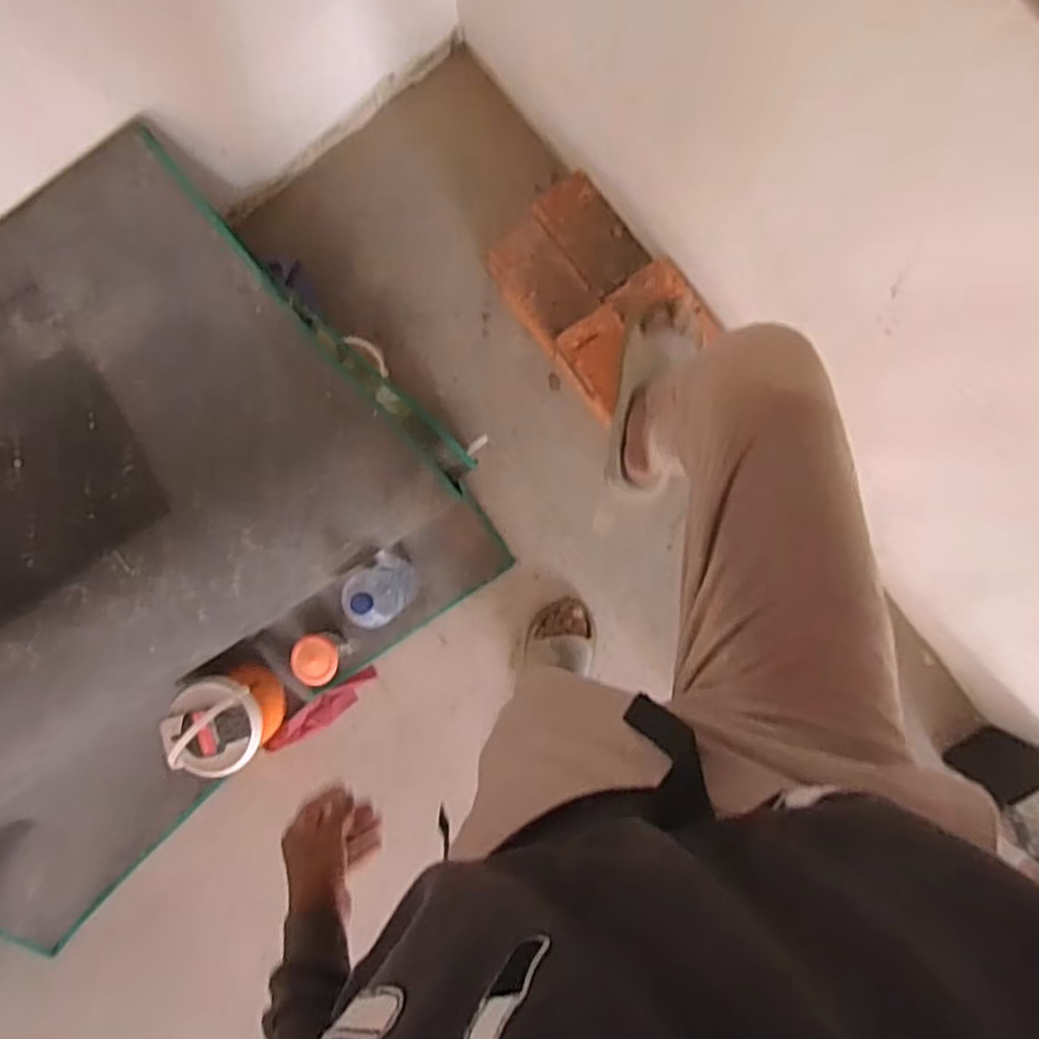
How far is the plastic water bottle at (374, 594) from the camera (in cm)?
116.8
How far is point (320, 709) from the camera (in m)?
1.29
